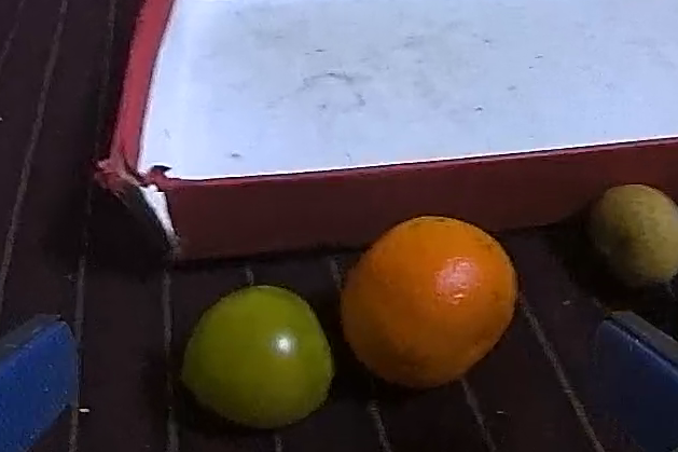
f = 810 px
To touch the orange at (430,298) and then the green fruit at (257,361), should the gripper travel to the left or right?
Left.
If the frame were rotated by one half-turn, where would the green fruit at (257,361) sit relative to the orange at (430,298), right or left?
Right.
